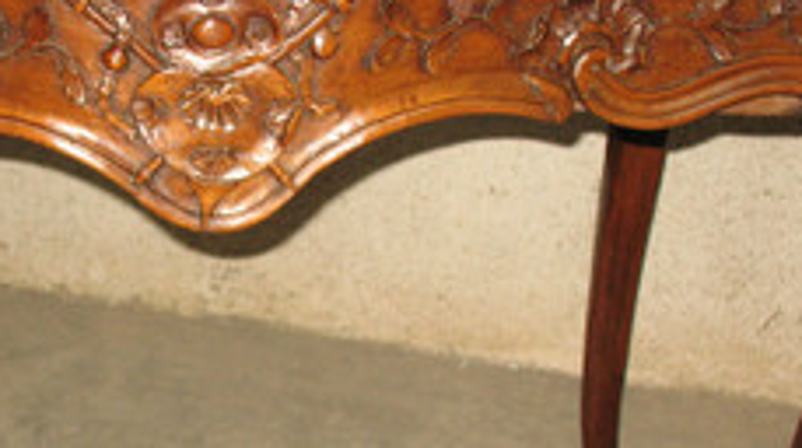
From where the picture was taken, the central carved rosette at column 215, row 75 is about 1.21 m away.
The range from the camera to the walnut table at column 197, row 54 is 1.21 m.
